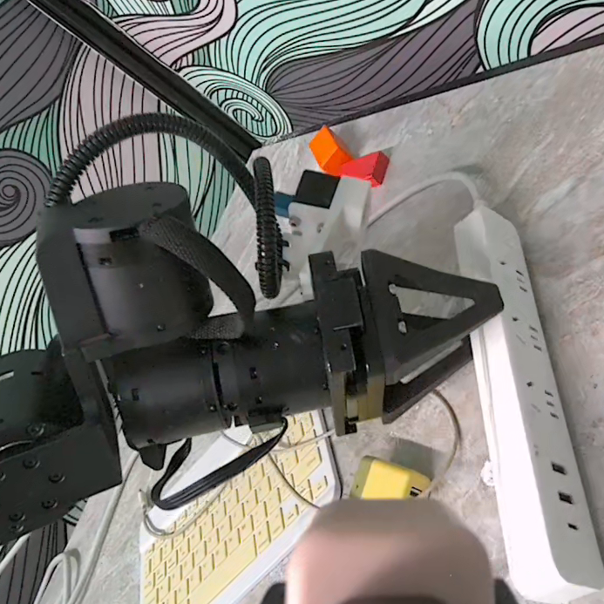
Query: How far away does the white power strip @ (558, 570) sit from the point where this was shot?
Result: 10.5 inches
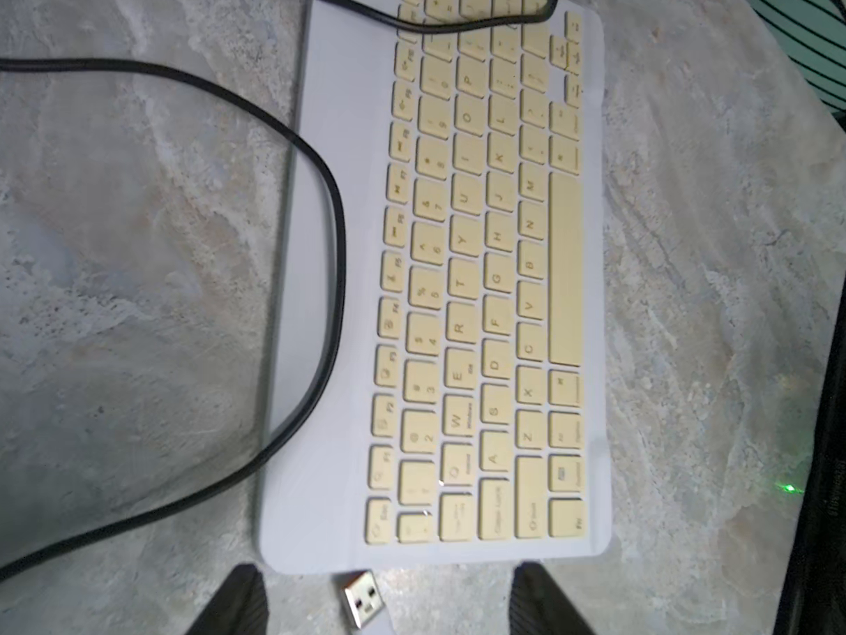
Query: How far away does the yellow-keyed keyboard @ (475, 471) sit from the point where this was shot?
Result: 7.1 inches
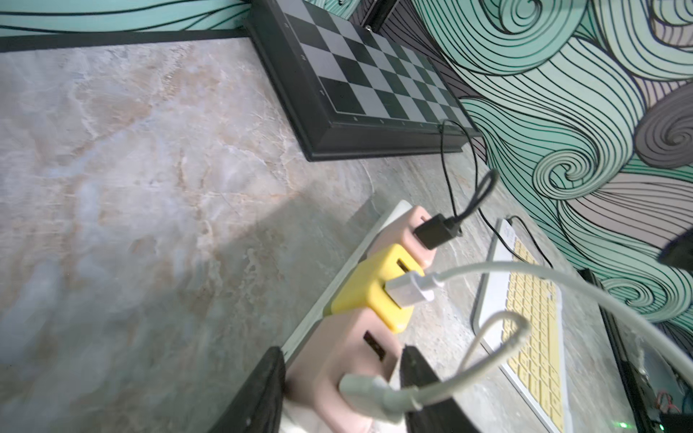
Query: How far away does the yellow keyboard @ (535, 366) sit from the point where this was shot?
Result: 10.7 inches
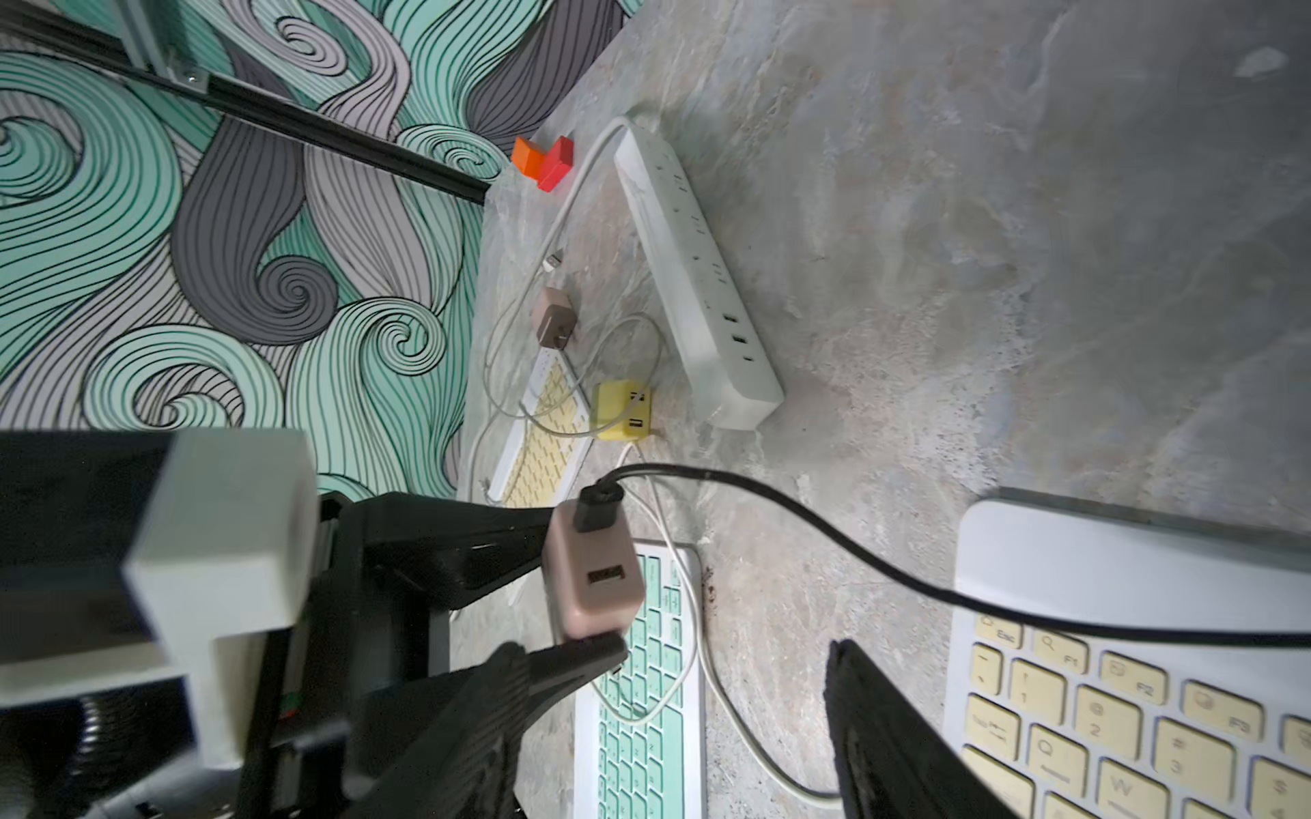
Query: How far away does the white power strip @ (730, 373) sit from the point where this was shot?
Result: 8.8 inches
